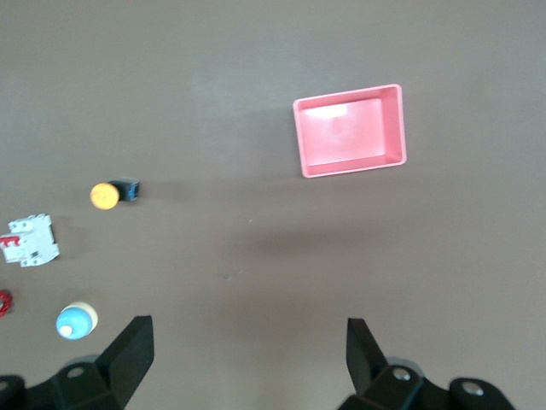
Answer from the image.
Shift the hand to face the pink bin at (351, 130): how much over and up or down? I need it in mm. Answer in a sentence.
=> Jog 135 millimetres to the right and 137 millimetres up.
how far the yellow button from gripper fingers
I need it in mm. Tell me briefly.
=> My estimate: 405 millimetres.
What's the approach-axis offset to the pink bin from the fingertips? I need it in mm. Tell me briefly.
=> 374 millimetres in the pointing direction.
